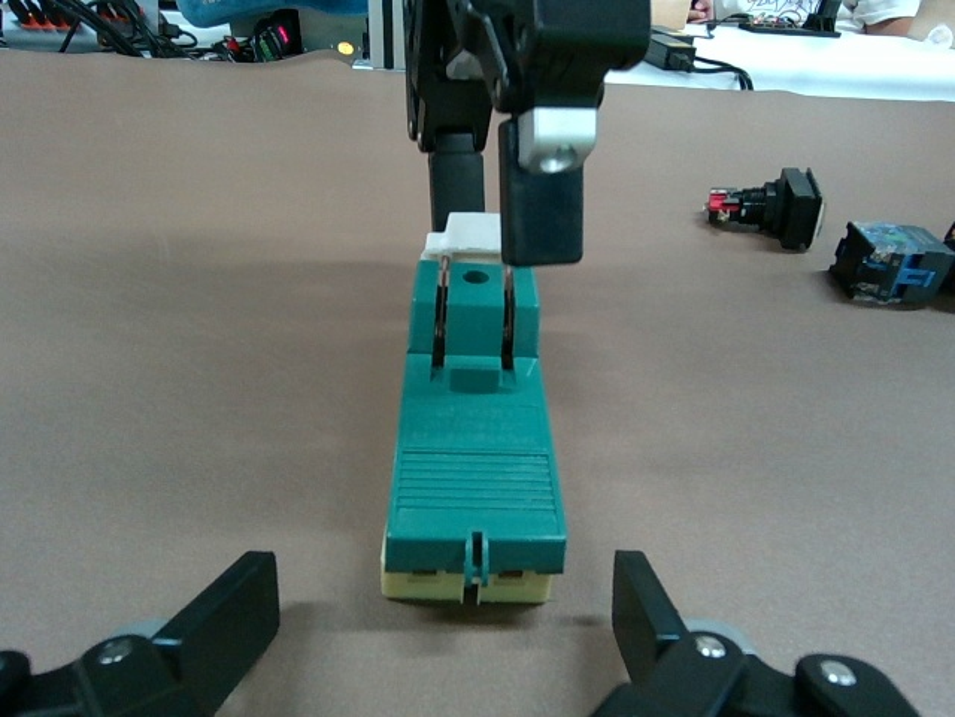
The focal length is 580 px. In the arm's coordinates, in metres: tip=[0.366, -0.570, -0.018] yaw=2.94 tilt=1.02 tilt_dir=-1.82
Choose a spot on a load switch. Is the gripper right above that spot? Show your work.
Load switch: at (473, 450)
Spot straight below the gripper: (445, 583)
Offset right in the picture ≈ 0.006 m
Offset up in the picture ≈ 0.016 m
Picture right, in the arm's axes = (cos(yaw), sin(yaw)) = (cos(2.94), sin(2.94)) = (-0.980, 0.200)
Picture up, in the arm's axes = (-sin(yaw), cos(yaw)) = (-0.200, -0.980)
Move = offset right × picture right + offset up × picture up = 0.006 × (-0.980, 0.200) + 0.016 × (-0.200, -0.980) = (-0.009, -0.014) m
Goal = tip + move = (0.366, -0.570) + (-0.009, -0.014) = (0.357, -0.584) m
Length of the move = √((-0.009)² + (-0.014)²) = 0.017 m
Lined up (within 0.02 m)? 0.017 < 0.02, so yes
